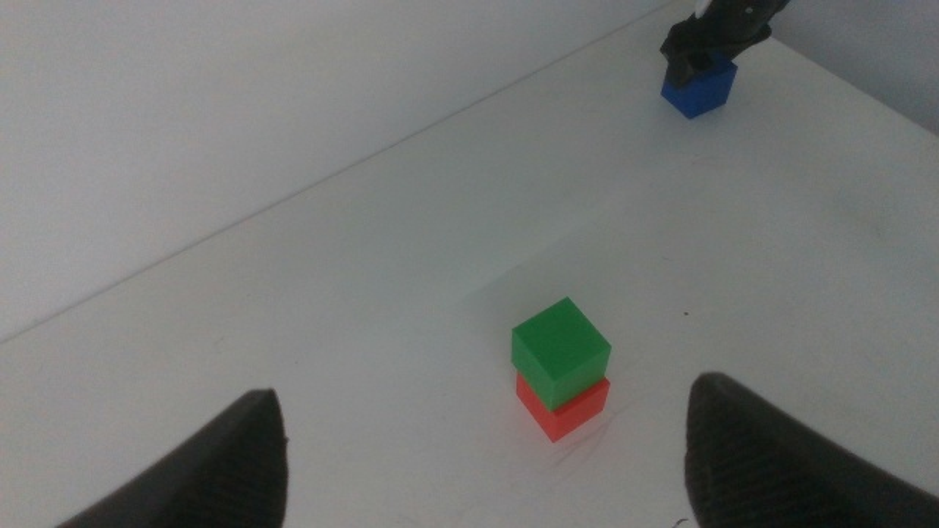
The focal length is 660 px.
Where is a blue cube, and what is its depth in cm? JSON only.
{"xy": [702, 94], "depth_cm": 71.4}
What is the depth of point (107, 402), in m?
0.581
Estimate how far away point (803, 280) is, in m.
0.597
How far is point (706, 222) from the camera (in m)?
0.647
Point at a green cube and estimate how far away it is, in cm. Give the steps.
Position in the image: (559, 345)
Opposite edges: (533, 317), (587, 387)
Size in the image = √((587 - 533)² + (387 - 317)²) = 88 px
Physical size ≈ 6.3 cm
Distance from the camera = focal length · physical size / size in the image = 660 · 6.3 / 88 = 47.2 cm
